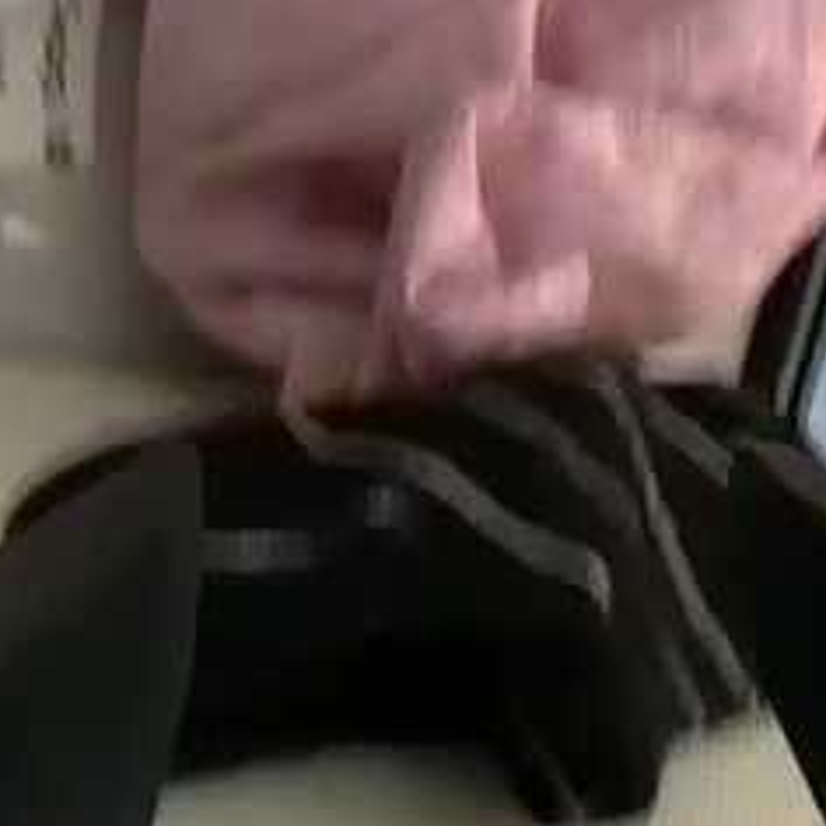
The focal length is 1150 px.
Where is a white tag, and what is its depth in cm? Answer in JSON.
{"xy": [19, 61], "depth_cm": 25.5}
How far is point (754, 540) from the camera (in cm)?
10.1
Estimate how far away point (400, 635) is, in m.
0.181
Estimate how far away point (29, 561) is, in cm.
7.9
